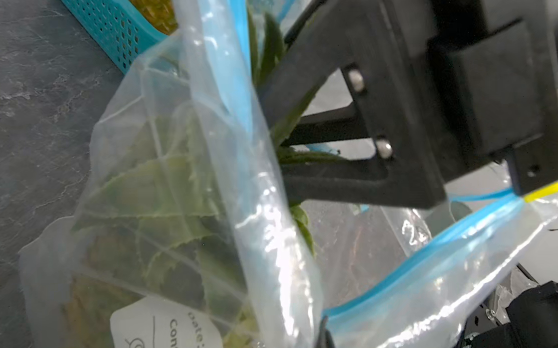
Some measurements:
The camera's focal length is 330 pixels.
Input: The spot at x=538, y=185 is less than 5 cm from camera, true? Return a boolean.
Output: False
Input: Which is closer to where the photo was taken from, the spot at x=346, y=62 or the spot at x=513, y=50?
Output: spot at x=513, y=50
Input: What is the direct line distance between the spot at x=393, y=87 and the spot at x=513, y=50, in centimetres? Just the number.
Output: 2.9
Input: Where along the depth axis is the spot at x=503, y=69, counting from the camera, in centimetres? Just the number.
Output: 7.4
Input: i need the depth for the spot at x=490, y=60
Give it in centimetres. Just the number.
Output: 7.4
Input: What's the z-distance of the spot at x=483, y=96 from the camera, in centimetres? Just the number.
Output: 7.8
